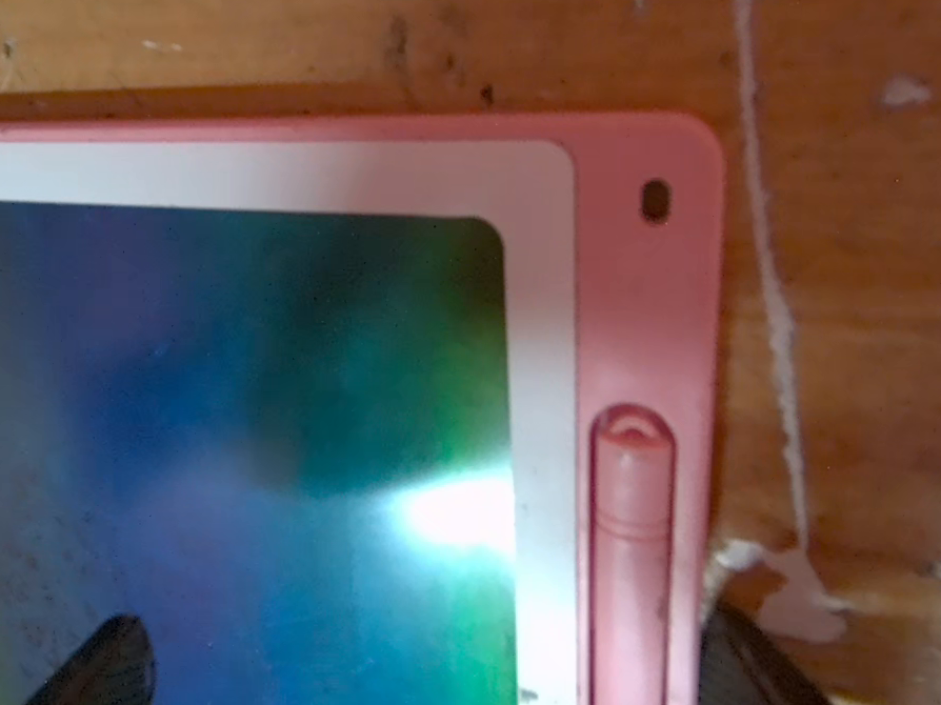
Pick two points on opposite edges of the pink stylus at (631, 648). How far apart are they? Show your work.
Actual size: about 1.1 cm
Edge pixels: (588, 648), (669, 649)
Size in pixels = sqrt((669 - 588)^2 + (649 - 648)^2) = 81 px
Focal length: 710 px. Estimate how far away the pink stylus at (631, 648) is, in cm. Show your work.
Depth = focal length * actual size / size in pixels = 710 * 1.1 / 81 = 9.6 cm
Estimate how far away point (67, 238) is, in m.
0.11
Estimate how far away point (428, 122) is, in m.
0.09
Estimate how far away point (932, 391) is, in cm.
7.8
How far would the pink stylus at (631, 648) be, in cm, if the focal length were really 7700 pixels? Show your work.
Depth = focal length * actual size / size in pixels = 7700 * 1.1 / 81 = 104.6 cm
